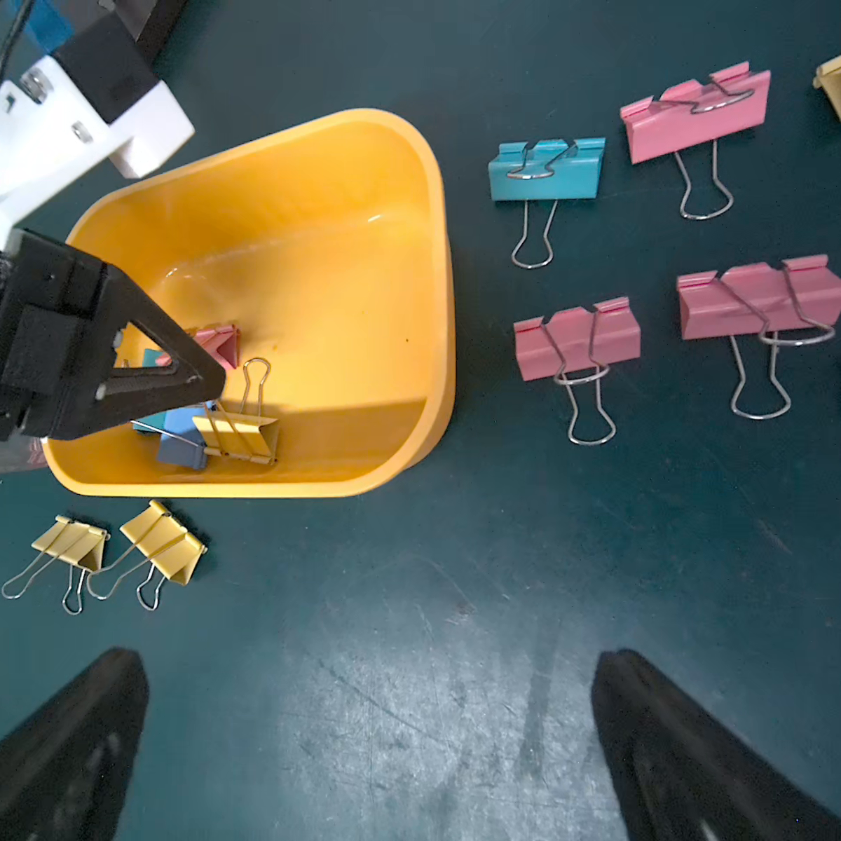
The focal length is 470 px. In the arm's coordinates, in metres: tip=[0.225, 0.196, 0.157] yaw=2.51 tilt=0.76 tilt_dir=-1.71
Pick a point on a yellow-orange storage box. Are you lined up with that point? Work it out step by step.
Yellow-orange storage box: pixel (438, 291)
Where the gripper would land if lowered straight down: (486, 583)
Gap right in the image ≈ -0.003 m
Gap up in the image ≈ 0.111 m
Image right, in the arm's axes = (cos(yaw), sin(yaw)) = (cos(2.51), sin(2.51)) = (-0.807, 0.590)
Image up, in the arm's axes = (-sin(yaw), cos(yaw)) = (-0.590, -0.807)
Move = gap right × image right + gap up × image up = -0.003 × (-0.807, 0.590) + 0.111 × (-0.590, -0.807) = (-0.063, -0.091) m
Goal = tip + move = (0.225, 0.196) + (-0.063, -0.091) = (0.162, 0.105) m
Length of the move = √((-0.063)² + (-0.091)²) = 0.111 m
Lined up (within 0.02 m)? 0.111 ≥ 0.02, so no
